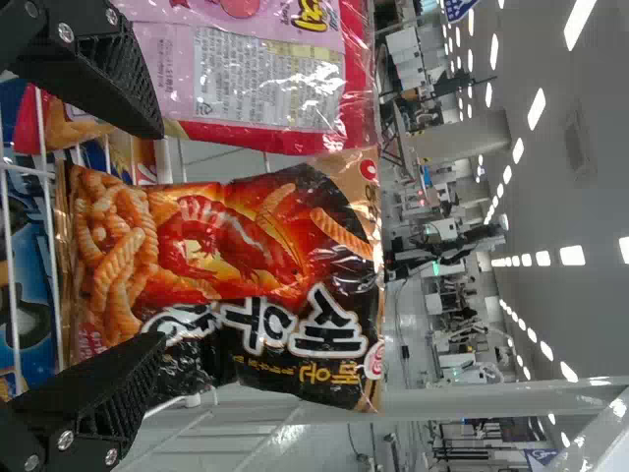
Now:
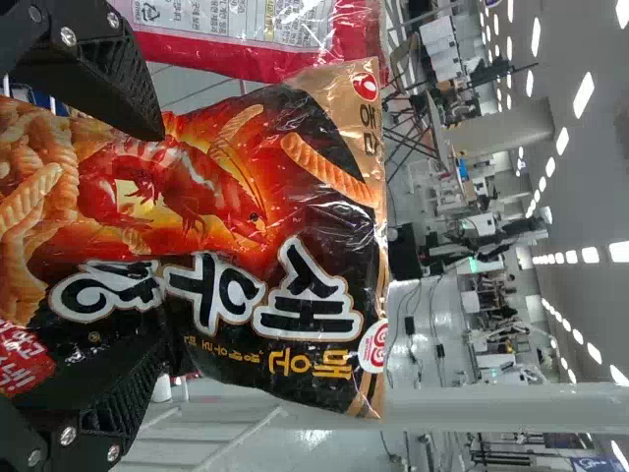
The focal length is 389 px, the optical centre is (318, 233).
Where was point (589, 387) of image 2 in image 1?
[521, 385]
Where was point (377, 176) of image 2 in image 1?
[377, 237]
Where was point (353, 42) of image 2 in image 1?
[354, 126]
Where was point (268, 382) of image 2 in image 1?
[298, 388]
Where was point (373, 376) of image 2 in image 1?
[374, 381]
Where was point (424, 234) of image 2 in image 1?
[390, 239]
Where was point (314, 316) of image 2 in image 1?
[333, 340]
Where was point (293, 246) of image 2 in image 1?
[318, 290]
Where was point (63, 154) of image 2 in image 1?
[144, 221]
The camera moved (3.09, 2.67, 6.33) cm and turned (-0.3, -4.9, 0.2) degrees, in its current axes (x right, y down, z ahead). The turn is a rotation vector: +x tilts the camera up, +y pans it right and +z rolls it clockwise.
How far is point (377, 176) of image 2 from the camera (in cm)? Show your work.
In image 1: (377, 237)
Lens distortion: small
Without the rotation = (377, 237) rotated by (0.3, 4.9, -0.2) degrees = (412, 235)
Shift in y = 235 − 176 = 59 px
Pixels from centre = 235 − 233 = 2 px
Depth = (focal length × move down − pixels from centre × move ahead) ÷ shift = (389 × 2.67 − 2 × 6.33) ÷ 59 = (1038.63 − 12.66) ÷ 59 = 1025.97 ÷ 59 = 17.4 cm
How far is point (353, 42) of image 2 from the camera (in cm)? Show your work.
In image 1: (354, 126)
Lens distortion: small
Without the rotation = (354, 126) rotated by (0.3, 4.9, -0.2) degrees = (388, 122)
Shift in y = 122 − 42 = 80 px
Pixels from centre = 122 − 233 = -111 px
Depth = (focal length × move down − pixels from centre × move ahead) ÷ shift = (389 × 2.67 − (-111) × 6.33) ÷ 80 = (1038.63 − (-702.63)) ÷ 80 = 1741.26 ÷ 80 = 21.8 cm
